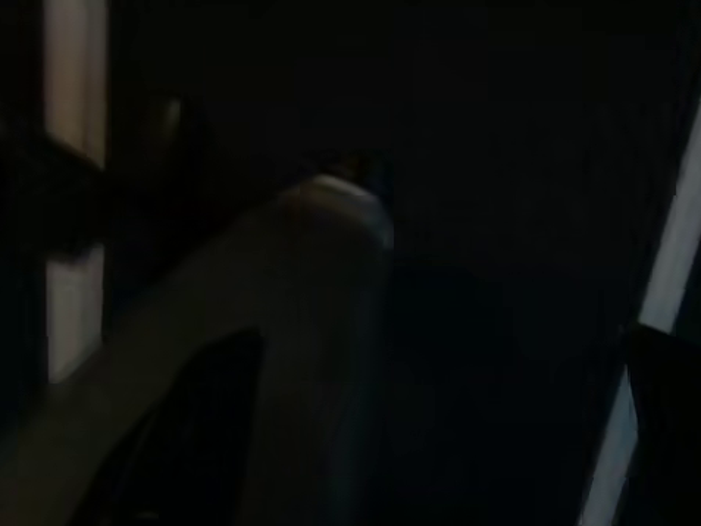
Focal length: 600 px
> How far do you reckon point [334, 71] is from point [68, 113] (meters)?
0.259
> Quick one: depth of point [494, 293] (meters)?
0.587
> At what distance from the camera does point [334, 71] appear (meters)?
0.567
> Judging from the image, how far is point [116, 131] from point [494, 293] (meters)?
0.401
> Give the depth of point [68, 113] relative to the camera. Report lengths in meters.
0.588
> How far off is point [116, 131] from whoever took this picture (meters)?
0.588
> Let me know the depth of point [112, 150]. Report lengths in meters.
0.590
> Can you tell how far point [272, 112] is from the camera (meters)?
0.578
